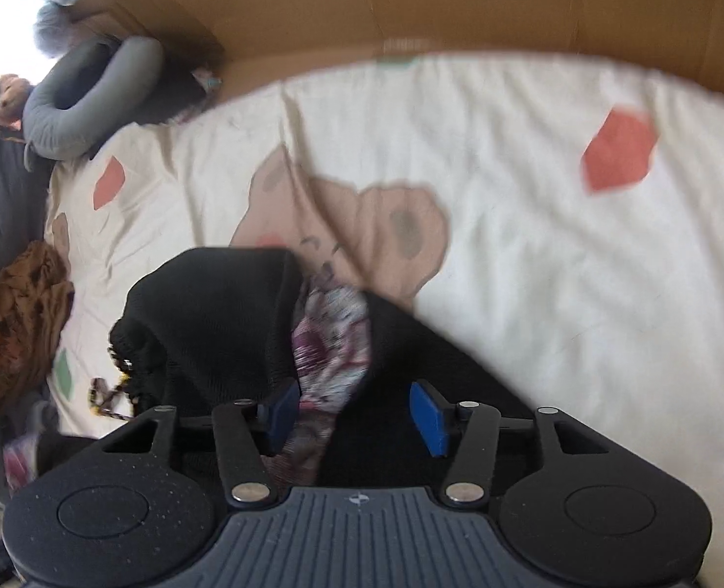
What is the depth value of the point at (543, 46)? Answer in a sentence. That's 25.0 cm.
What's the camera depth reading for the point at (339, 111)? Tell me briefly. Looks like 30.4 cm.
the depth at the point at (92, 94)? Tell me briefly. Roughly 37.9 cm from the viewpoint.
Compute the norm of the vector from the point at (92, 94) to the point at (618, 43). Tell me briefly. approx 64.7 cm
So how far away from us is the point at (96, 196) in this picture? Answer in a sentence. It's roughly 40.8 cm from the lens.
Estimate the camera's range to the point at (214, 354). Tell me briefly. 17.0 cm, roughly.
